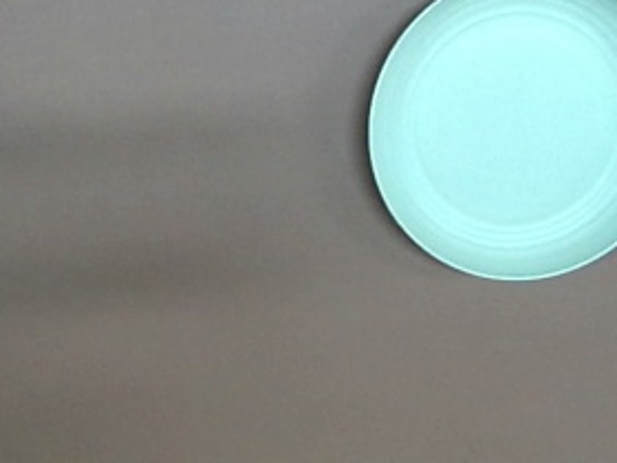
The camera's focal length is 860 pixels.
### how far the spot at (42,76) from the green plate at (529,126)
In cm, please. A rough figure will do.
35 cm

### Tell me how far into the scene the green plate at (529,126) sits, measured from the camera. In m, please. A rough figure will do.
0.62 m

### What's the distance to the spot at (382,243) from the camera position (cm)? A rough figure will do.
65 cm

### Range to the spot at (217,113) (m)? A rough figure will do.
0.62 m

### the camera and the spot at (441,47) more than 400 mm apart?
yes

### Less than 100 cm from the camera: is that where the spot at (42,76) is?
yes

